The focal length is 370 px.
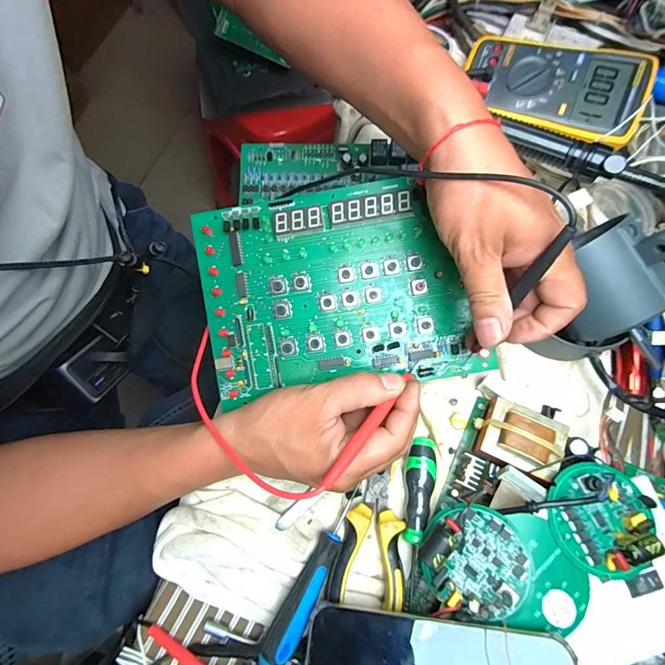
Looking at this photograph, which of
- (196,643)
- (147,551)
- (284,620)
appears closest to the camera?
(284,620)

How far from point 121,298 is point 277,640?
0.34 metres

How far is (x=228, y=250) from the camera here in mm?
298

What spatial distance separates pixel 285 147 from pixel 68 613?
439mm

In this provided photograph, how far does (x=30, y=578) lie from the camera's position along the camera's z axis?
0.956 feet

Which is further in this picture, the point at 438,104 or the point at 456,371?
the point at 456,371

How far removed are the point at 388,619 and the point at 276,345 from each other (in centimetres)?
20.3

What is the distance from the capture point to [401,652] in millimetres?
235

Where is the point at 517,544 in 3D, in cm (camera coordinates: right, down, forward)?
(12.5, 14.2, 25.2)

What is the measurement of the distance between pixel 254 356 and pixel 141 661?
0.24 meters

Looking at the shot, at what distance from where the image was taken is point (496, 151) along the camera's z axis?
0.21 meters

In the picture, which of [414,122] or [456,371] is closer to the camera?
[414,122]

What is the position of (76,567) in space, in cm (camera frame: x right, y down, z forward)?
(-20.7, 18.9, 30.2)

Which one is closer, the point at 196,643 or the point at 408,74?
the point at 408,74

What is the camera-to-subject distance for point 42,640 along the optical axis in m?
0.29

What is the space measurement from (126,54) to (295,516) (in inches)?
67.12

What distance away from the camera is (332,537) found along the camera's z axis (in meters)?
0.28

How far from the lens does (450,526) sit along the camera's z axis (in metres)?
0.26

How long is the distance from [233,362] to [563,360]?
294mm

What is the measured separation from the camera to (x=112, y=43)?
4.395 feet

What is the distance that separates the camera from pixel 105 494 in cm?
26.4

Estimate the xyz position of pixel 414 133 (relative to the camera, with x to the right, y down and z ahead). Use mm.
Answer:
(52, -126, 237)

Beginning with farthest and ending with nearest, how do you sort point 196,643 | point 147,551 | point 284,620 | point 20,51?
point 147,551, point 196,643, point 284,620, point 20,51
